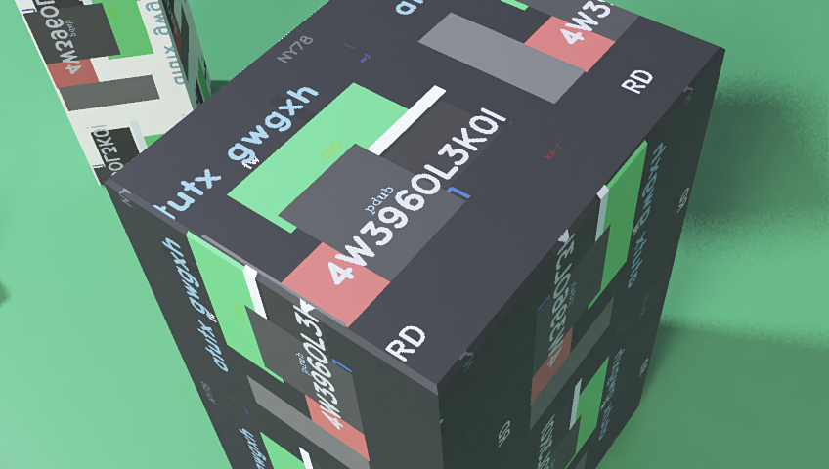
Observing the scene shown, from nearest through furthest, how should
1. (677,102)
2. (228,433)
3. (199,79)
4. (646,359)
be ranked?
(677,102)
(228,433)
(646,359)
(199,79)

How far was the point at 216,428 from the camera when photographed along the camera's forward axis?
216 mm

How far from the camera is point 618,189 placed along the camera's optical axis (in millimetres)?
152

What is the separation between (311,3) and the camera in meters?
0.38

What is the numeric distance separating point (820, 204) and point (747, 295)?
0.04 metres

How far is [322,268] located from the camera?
140mm

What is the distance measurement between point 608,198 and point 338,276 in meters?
0.04

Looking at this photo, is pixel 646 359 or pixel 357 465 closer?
pixel 357 465

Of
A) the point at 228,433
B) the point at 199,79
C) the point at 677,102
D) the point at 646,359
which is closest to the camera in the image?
the point at 677,102

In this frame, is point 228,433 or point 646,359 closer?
point 228,433

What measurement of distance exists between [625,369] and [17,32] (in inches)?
10.87

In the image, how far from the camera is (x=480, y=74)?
164 millimetres

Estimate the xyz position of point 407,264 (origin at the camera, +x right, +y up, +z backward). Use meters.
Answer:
(-0.001, -0.004, -0.140)

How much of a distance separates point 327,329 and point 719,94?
23.8 centimetres

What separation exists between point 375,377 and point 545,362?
3.8 centimetres

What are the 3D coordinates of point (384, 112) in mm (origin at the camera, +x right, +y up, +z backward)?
(-5, 20, -160)

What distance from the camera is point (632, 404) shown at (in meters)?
0.25

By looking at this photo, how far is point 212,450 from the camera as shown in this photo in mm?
260

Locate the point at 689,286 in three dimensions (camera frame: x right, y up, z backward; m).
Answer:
(0.080, -0.015, -0.285)

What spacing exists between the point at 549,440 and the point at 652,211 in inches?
1.97

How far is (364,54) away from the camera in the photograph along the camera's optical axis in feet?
0.56

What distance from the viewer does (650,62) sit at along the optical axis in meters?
0.16

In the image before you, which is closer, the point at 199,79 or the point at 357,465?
the point at 357,465
